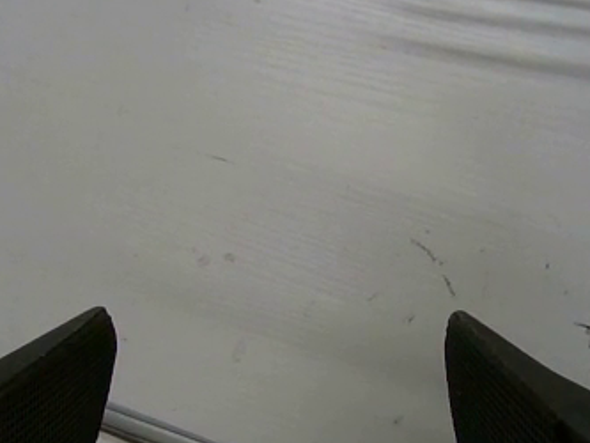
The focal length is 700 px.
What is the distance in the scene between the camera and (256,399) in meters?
0.377

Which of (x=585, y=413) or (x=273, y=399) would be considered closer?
(x=585, y=413)

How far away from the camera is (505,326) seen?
337mm

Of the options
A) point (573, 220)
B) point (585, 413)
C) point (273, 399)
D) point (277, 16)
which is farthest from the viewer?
point (273, 399)

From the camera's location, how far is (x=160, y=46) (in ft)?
1.195

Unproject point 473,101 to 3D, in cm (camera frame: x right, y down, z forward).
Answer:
(8.4, -5.6, 32.8)

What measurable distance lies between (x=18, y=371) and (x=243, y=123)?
264mm

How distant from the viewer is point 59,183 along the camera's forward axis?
39.0cm

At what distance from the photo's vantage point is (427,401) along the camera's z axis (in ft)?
1.157

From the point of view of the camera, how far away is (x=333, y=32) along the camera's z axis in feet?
1.116

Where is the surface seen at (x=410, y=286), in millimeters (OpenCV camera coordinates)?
(58, 33, 347)

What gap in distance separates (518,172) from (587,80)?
0.167ft

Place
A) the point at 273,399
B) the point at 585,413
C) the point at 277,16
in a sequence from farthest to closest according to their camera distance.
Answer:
the point at 273,399, the point at 277,16, the point at 585,413

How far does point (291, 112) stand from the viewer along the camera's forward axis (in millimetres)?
351

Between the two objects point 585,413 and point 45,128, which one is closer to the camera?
point 585,413

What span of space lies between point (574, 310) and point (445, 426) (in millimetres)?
88

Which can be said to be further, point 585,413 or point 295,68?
point 295,68

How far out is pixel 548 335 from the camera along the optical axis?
13.10 inches

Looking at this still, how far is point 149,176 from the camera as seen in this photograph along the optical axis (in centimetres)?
37.5

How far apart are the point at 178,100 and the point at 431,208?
142 mm

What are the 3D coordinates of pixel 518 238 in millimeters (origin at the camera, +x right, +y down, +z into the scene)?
(107, 8, 330)

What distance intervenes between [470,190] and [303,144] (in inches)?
3.36

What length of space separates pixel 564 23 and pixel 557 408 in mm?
264
